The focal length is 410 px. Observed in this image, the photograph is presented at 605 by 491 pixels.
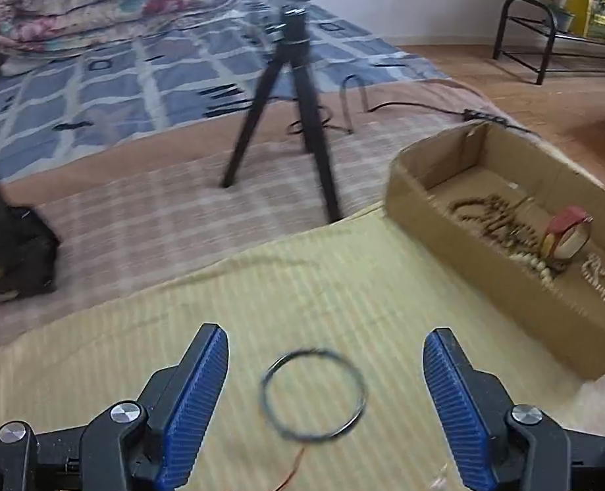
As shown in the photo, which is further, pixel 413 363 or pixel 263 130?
pixel 263 130

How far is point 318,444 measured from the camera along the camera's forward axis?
0.773 feet

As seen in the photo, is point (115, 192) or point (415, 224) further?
point (115, 192)

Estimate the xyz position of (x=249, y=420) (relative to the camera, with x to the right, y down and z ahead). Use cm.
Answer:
(-3.5, 11.5, 24.8)

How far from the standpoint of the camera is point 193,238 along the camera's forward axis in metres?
0.367

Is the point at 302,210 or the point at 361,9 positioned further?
the point at 361,9

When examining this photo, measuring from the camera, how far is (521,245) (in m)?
0.347

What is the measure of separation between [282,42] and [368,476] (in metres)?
0.331

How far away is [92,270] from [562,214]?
425mm

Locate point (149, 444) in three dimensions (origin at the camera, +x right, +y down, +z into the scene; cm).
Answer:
(-3.0, 3.9, 6.9)

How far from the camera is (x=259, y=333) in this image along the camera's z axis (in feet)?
0.969

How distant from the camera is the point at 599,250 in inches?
13.44

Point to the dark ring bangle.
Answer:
(315, 401)

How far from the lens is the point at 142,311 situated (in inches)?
11.98

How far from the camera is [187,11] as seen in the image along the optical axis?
3.032 ft

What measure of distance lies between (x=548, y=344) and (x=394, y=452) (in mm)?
150

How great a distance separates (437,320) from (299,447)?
0.144 metres

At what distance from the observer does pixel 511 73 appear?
1.612 metres
